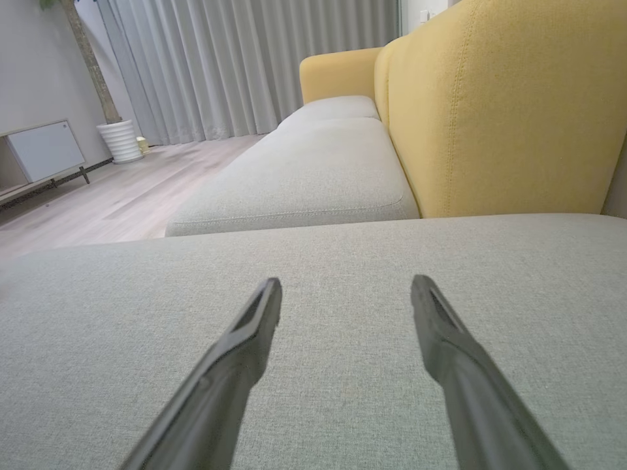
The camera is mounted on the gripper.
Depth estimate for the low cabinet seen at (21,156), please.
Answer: 222.5 centimetres
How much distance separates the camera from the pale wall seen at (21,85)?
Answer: 264.6 centimetres
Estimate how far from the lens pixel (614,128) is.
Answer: 46.8 centimetres
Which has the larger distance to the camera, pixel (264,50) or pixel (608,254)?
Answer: Pixel (264,50)
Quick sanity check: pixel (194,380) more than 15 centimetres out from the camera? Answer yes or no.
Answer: No
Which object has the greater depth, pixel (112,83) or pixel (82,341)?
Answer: Pixel (112,83)
